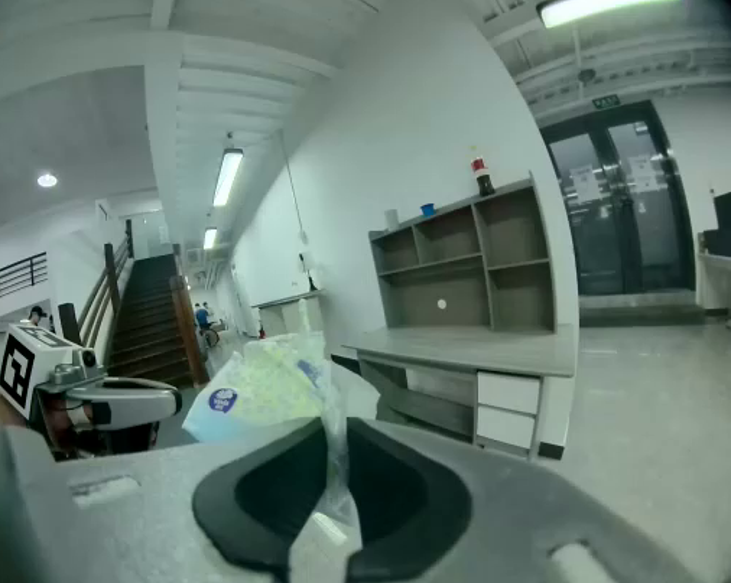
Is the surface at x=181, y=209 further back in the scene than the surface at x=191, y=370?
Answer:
yep
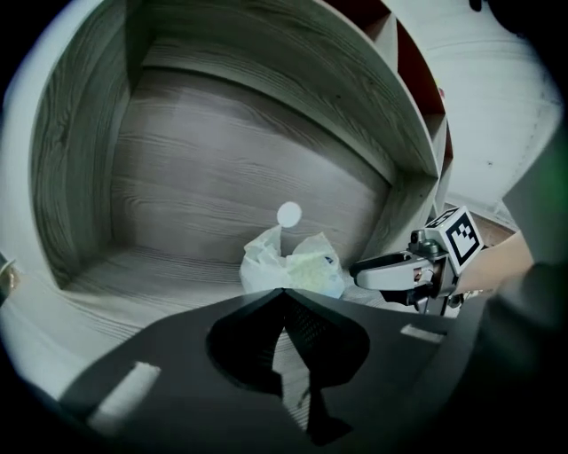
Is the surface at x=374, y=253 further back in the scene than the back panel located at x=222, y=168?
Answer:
yep
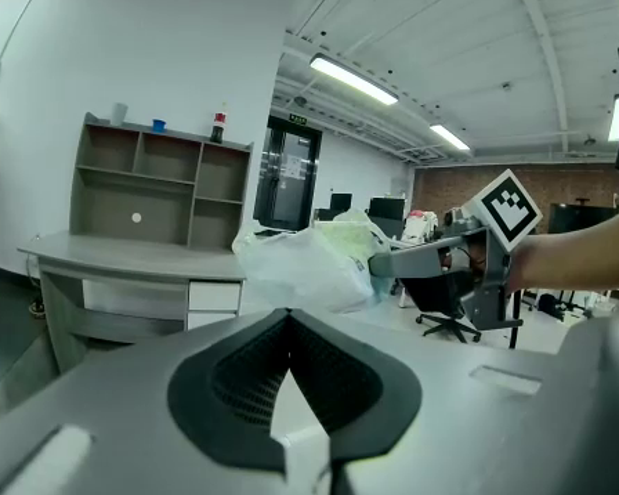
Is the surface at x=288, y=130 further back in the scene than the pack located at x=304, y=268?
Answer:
yep
